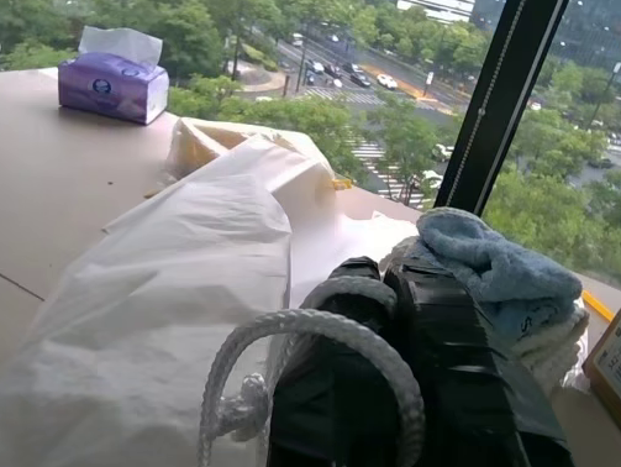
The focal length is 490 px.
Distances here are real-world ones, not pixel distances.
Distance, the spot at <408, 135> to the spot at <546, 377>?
About 56.4cm.

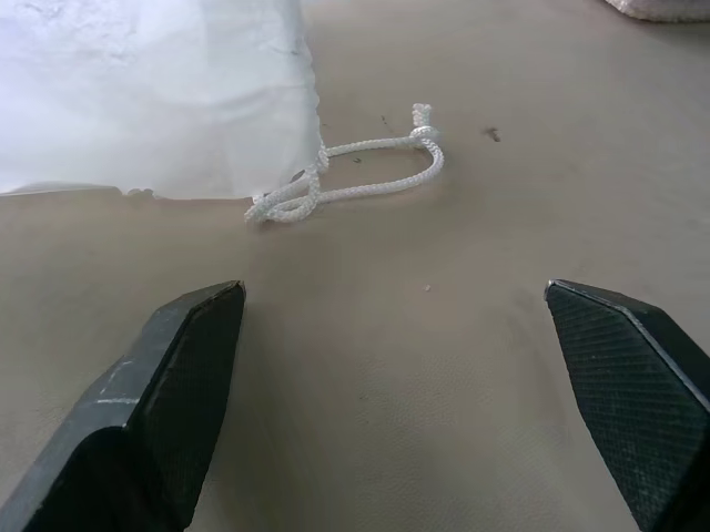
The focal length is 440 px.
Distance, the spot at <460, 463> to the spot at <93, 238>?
About 10.4cm.

